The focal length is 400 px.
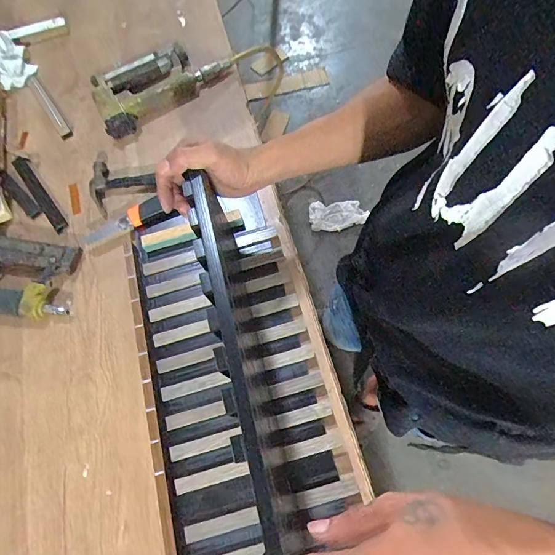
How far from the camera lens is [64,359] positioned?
554 millimetres

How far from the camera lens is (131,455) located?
0.502m

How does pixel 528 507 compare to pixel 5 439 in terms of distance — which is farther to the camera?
pixel 528 507

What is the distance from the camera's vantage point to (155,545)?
0.466 m

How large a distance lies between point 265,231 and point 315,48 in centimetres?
232.7

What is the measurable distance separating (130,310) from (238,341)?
15.6cm

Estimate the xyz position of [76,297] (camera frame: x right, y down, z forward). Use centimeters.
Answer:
(-29.7, 3.0, 58.4)

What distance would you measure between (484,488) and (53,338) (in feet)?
4.215

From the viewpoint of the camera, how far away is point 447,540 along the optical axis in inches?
9.56

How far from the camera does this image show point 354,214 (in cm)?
173.2

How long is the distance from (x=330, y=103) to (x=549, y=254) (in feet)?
7.387

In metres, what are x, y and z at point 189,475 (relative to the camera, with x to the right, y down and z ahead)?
(-0.105, 0.236, 0.472)

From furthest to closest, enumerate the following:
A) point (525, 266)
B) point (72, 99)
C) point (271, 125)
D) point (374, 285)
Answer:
point (271, 125), point (72, 99), point (374, 285), point (525, 266)

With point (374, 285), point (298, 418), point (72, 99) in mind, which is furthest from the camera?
point (72, 99)

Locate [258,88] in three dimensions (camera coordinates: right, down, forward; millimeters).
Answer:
(-102, -1023, 2137)

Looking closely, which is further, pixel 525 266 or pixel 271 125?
pixel 271 125

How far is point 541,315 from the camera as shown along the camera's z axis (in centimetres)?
22.6

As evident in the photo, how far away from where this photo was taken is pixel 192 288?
22.31 inches

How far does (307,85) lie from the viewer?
2.265 meters

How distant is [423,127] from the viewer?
0.441 meters

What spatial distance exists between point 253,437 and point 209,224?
0.865ft

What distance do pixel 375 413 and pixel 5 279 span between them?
1102 mm
